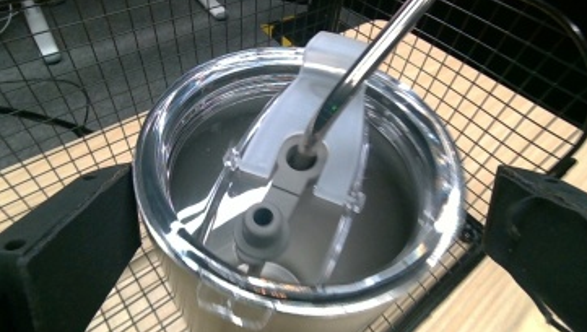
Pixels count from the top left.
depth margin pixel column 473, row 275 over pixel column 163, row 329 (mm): 46
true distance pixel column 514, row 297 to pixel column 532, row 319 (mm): 17
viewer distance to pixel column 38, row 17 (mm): 1475
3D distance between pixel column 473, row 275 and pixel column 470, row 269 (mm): 12
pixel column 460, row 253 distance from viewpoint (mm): 274
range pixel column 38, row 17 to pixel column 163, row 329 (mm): 1791
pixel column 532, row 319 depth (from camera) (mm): 253
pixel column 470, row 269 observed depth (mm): 262
